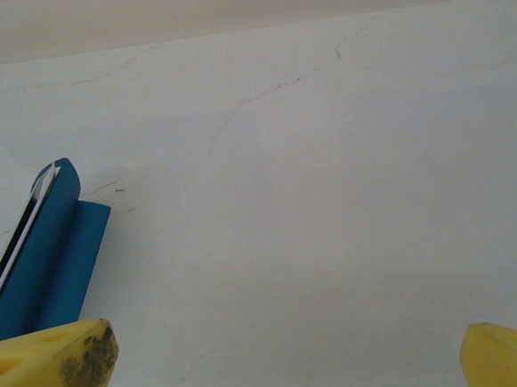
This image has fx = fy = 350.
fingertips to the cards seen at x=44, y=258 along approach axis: 81 mm.
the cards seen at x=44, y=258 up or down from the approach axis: Down.
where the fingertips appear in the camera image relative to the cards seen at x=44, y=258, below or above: Below.
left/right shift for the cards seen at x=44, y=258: Left: 126 mm.
